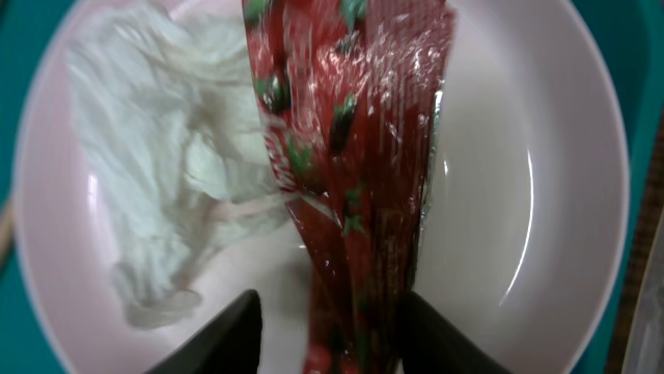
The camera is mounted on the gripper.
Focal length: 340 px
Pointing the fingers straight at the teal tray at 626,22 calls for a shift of 9 cm to the right and 7 cm up.
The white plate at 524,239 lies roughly 6 cm from the fingertips.
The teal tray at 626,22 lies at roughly 10 cm from the camera.
